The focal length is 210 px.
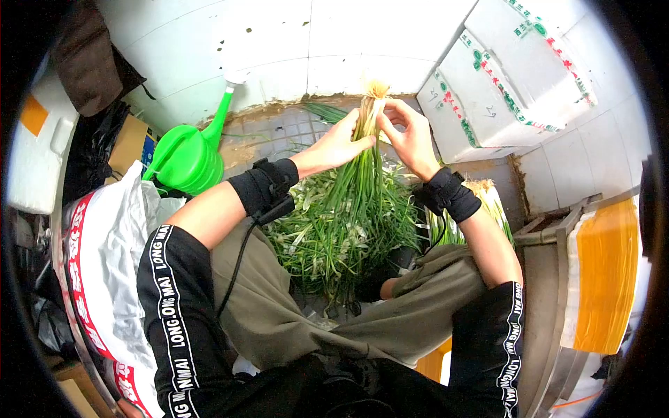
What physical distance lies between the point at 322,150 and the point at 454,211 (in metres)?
0.23

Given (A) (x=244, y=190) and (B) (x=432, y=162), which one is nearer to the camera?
(A) (x=244, y=190)

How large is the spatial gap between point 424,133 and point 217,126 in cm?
68.7

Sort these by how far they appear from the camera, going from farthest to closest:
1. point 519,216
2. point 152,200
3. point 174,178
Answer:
point 519,216 > point 174,178 > point 152,200

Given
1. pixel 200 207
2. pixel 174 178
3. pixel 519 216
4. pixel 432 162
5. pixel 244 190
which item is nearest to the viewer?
pixel 200 207

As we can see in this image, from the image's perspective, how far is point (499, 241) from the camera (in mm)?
249

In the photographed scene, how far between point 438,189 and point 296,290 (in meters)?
0.63

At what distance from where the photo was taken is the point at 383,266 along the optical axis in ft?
2.54

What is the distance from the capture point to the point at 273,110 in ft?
2.89

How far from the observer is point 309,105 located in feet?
2.98

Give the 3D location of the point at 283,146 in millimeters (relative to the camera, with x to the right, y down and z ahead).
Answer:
(-211, -268, 881)

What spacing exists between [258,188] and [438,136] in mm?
949

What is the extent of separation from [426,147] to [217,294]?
1.257ft

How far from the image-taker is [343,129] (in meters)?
0.33

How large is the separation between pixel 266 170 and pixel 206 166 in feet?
1.74

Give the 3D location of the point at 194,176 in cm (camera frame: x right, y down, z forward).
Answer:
(-47.0, -10.9, 61.3)

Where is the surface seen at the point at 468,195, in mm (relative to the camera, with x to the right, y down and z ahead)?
(213, -21, 283)

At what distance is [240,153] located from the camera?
84.2cm

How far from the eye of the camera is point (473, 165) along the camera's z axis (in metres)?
1.02

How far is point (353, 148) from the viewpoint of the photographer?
12.80 inches

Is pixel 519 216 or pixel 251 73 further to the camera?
pixel 519 216

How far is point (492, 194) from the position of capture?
0.65 meters

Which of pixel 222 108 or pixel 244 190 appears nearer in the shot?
pixel 244 190
